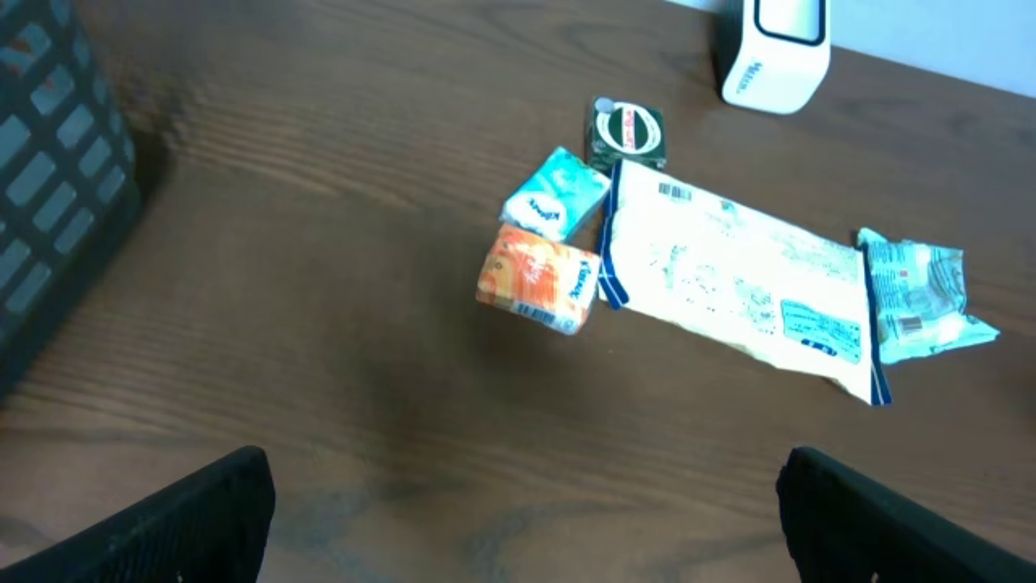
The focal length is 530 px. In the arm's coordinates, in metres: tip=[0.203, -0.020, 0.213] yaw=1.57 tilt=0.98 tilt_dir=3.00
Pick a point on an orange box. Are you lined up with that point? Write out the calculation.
Orange box: at (538, 280)
Where the gripper would land, going straight down: (435, 547)
Offset right in the image ≈ 0.051 m
Offset up in the image ≈ 0.157 m
Image right, in the arm's axes = (cos(yaw), sin(yaw)) = (cos(1.57), sin(1.57)) = (0.001, 1.000)
Image up, in the arm's axes = (-sin(yaw), cos(yaw)) = (-1.000, 0.001)
Move = offset right × image right + offset up × image up = 0.051 × (0.001, 1.000) + 0.157 × (-1.000, 0.001) = (-0.157, 0.051) m
New position = tip + move = (0.203, -0.020) + (-0.157, 0.051) = (0.046, 0.031) m
Distance to move = √((-0.157)² + 0.051²) = 0.165 m
Lined up (within 0.02 m)? 0.165 ≥ 0.02, so no
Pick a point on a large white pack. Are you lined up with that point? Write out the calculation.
Large white pack: at (745, 282)
Where the gripper would land, going straight down: (435, 547)
Offset right in the image ≈ 0.195 m
Offset up in the image ≈ 0.166 m
Image right, in the arm's axes = (cos(yaw), sin(yaw)) = (cos(1.57), sin(1.57)) = (0.001, 1.000)
Image up, in the arm's axes = (-sin(yaw), cos(yaw)) = (-1.000, 0.001)
Move = offset right × image right + offset up × image up = 0.195 × (0.001, 1.000) + 0.166 × (-1.000, 0.001) = (-0.166, 0.195) m
New position = tip + move = (0.203, -0.020) + (-0.166, 0.195) = (0.037, 0.175) m
Distance to move = √((-0.166)² + 0.195²) = 0.256 m
Lined up (within 0.02 m)? 0.256 ≥ 0.02, so no
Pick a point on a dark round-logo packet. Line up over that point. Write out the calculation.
Dark round-logo packet: at (627, 133)
Where the gripper would land, going straight down: (435, 547)
Offset right in the image ≈ 0.126 m
Offset up in the image ≈ 0.304 m
Image right, in the arm's axes = (cos(yaw), sin(yaw)) = (cos(1.57), sin(1.57)) = (0.001, 1.000)
Image up, in the arm's axes = (-sin(yaw), cos(yaw)) = (-1.000, 0.001)
Move = offset right × image right + offset up × image up = 0.126 × (0.001, 1.000) + 0.304 × (-1.000, 0.001) = (-0.304, 0.126) m
New position = tip + move = (0.203, -0.020) + (-0.304, 0.126) = (-0.101, 0.106) m
Distance to move = √((-0.304)² + 0.126²) = 0.329 m
Already lined up (within 0.02 m)? 0.329 ≥ 0.02, so no
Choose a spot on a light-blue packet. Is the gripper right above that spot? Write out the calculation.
Light-blue packet: at (915, 295)
Where the gripper would land, going straight down: (435, 547)
Offset right in the image ≈ 0.339 m
Offset up in the image ≈ 0.172 m
Image right, in the arm's axes = (cos(yaw), sin(yaw)) = (cos(1.57), sin(1.57)) = (0.001, 1.000)
Image up, in the arm's axes = (-sin(yaw), cos(yaw)) = (-1.000, 0.001)
Move = offset right × image right + offset up × image up = 0.339 × (0.001, 1.000) + 0.172 × (-1.000, 0.001) = (-0.172, 0.339) m
New position = tip + move = (0.203, -0.020) + (-0.172, 0.339) = (0.031, 0.319) m
Distance to move = √((-0.172)² + 0.339²) = 0.380 m
Lined up (within 0.02 m)? 0.380 ≥ 0.02, so no
